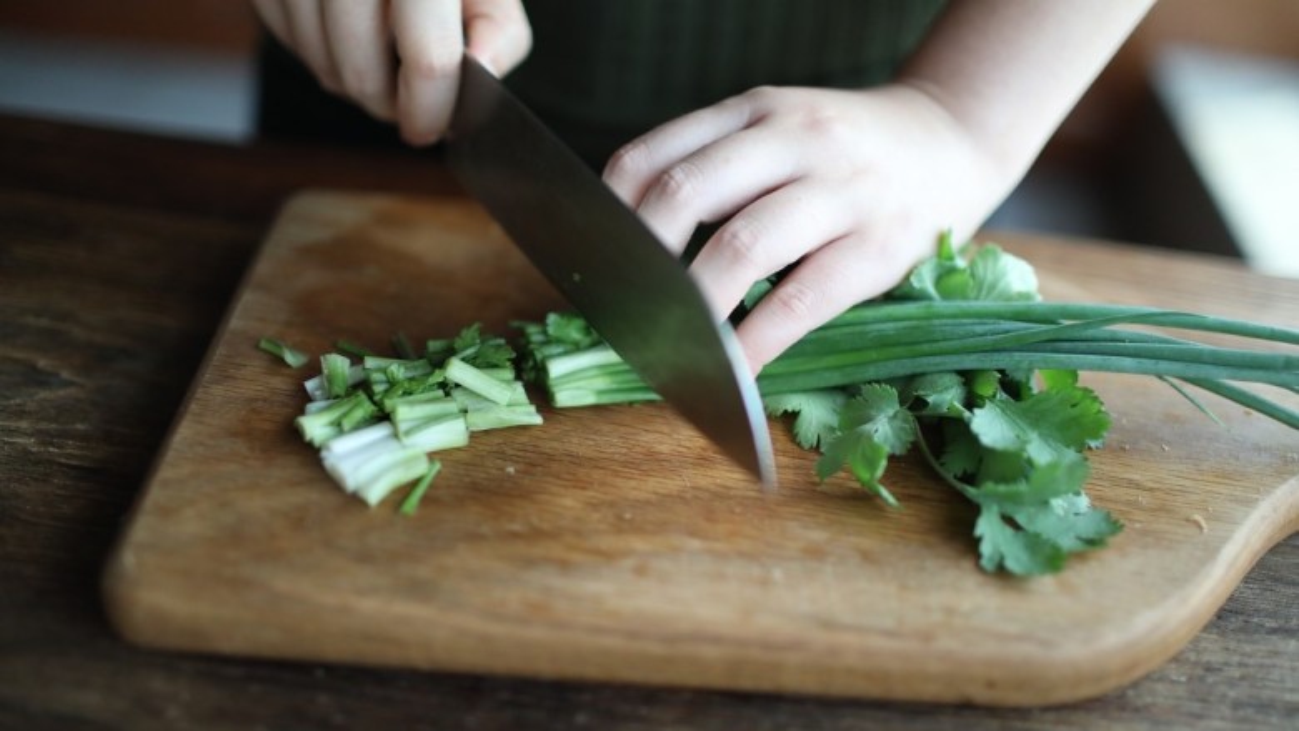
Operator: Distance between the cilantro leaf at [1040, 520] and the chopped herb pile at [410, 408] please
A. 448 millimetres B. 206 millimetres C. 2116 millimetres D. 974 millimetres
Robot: B
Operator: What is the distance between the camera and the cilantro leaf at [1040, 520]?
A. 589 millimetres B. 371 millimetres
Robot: A
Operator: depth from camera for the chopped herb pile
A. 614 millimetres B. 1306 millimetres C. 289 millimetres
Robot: A
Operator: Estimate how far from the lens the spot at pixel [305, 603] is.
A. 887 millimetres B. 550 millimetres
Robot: B
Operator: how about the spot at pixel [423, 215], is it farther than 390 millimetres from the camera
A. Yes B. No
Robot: A
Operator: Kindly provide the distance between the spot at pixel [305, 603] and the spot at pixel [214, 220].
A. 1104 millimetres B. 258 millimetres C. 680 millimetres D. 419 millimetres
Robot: B
